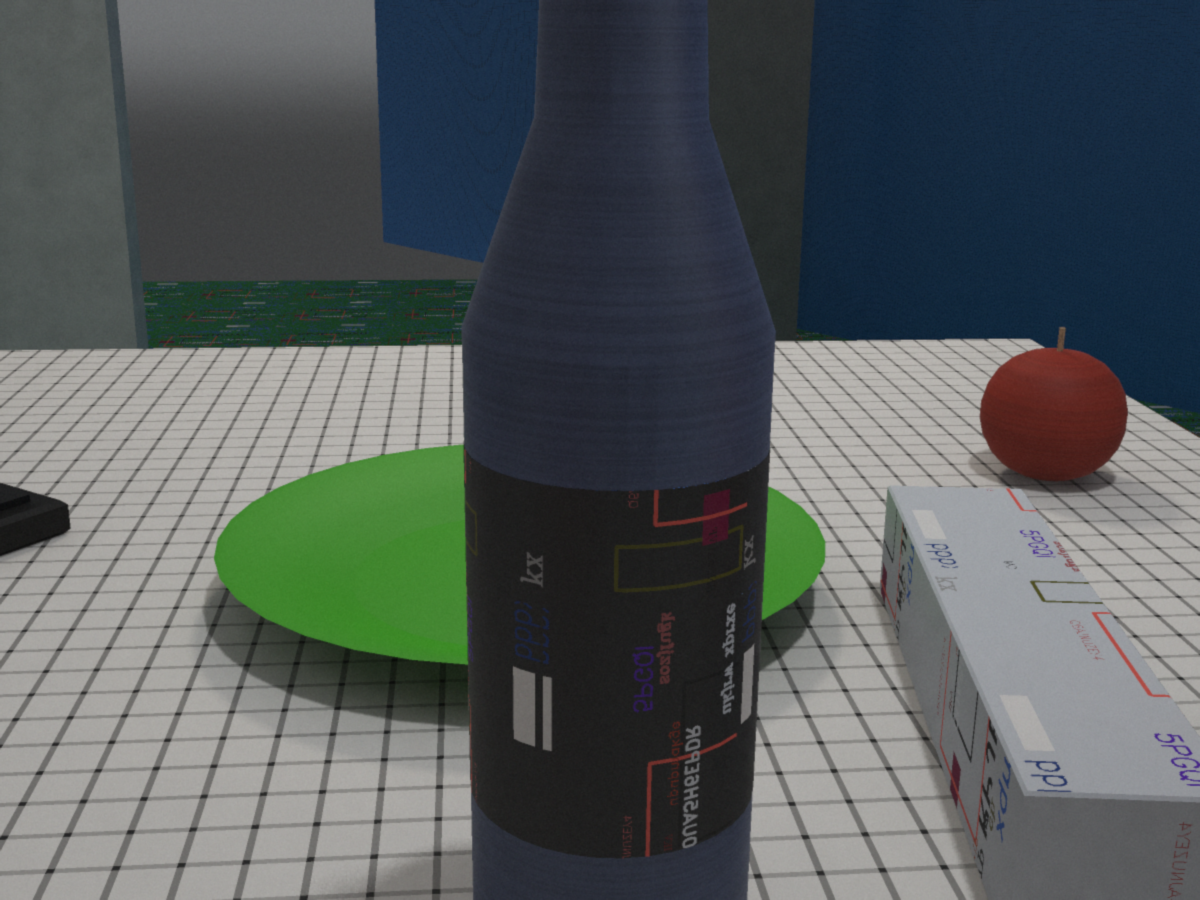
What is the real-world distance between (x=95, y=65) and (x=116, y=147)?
0.550 feet

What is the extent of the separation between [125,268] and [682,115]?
294.7cm

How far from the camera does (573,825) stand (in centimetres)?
26.6

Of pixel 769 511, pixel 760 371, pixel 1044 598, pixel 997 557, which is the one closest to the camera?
pixel 760 371

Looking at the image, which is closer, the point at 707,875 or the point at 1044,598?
the point at 707,875

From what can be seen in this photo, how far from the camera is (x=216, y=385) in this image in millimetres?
749

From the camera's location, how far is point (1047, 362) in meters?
0.590

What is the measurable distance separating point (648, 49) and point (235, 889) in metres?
0.212

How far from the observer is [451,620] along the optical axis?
1.494ft

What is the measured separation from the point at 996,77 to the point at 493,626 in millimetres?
3532

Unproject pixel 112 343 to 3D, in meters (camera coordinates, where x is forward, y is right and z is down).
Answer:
(3.028, -1.065, -0.233)

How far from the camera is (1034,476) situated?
60.1 centimetres

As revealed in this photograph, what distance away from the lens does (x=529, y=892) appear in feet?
0.903

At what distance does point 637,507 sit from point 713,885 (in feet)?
0.281

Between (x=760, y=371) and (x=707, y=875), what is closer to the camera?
(x=760, y=371)

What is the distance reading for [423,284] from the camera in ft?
15.511

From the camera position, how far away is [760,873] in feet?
1.084

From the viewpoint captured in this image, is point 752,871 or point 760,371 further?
point 752,871

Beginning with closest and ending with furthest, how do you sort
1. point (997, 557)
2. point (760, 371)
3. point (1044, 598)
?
point (760, 371) → point (1044, 598) → point (997, 557)

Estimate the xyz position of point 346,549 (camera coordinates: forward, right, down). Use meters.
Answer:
(0.507, -0.093, 0.036)

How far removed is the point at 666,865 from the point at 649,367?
100 millimetres

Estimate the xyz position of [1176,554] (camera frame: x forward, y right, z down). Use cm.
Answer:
(52.9, 22.0, 4.0)

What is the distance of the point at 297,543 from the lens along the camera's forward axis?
497 mm
